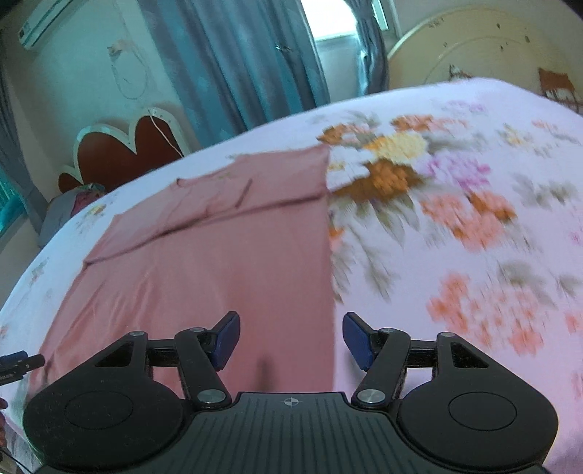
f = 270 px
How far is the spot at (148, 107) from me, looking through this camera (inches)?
roughly 55.5 inches
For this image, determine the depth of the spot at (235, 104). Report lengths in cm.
roughly 137.6 centimeters
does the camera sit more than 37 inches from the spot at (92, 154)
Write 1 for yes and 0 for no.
1
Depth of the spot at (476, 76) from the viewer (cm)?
roughly 108.2 centimeters
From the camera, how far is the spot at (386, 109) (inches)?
roughly 22.1 inches
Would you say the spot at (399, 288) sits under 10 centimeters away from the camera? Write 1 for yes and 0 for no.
0
